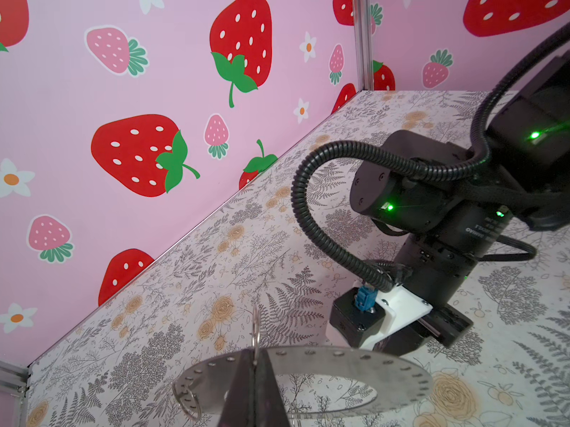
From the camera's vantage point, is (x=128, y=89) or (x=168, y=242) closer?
(x=128, y=89)

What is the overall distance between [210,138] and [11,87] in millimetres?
346

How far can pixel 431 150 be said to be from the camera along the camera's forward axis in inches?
7.76

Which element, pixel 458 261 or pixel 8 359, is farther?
pixel 8 359

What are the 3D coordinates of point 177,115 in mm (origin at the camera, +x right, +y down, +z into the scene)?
(-241, -203, 512)

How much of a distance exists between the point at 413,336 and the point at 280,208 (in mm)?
358

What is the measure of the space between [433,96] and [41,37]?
32.42 inches

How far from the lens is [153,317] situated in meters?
0.430

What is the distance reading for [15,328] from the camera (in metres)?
0.410

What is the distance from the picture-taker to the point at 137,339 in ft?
1.330

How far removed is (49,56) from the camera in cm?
35.2

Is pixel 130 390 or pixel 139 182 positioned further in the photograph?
pixel 139 182

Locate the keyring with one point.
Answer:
(349,364)

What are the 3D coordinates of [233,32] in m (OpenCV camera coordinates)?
(-0.120, -0.377, 0.538)

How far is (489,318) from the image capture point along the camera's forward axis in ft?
1.004

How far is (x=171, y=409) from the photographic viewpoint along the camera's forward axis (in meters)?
0.311

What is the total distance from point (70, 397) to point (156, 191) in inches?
15.52

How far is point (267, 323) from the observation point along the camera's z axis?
0.366m
